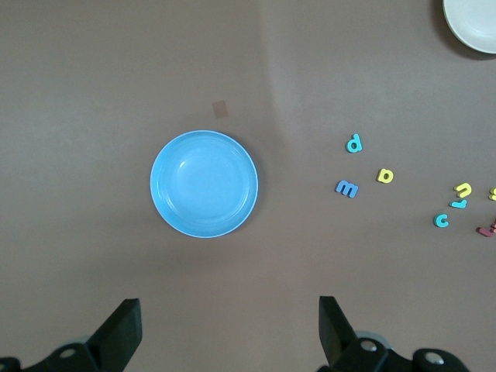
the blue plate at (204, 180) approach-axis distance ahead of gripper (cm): 40.6
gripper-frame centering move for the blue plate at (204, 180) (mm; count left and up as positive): +77, +44
